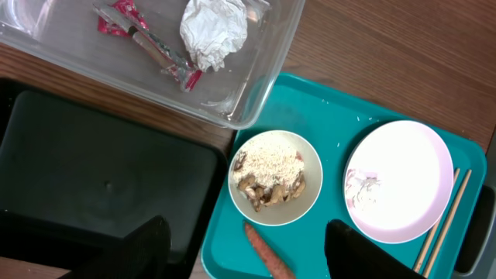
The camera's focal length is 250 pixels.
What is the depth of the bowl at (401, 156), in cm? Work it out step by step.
Real size ≈ 18.9 cm
Edge pixels: (398, 121), (398, 242)
Apparent size = 242 - 121 = 121 px
Depth = focal length * real size / apparent size = 250 * 18.9 / 121 = 39.0 cm
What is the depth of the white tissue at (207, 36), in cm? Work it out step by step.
Real size ≈ 7.9 cm
Edge pixels: (181, 36), (246, 36)
Apparent size = 246 - 181 = 65 px
Depth = focal length * real size / apparent size = 250 * 7.9 / 65 = 30.4 cm
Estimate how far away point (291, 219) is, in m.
0.317
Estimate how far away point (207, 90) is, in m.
0.326
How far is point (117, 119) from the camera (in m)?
0.311
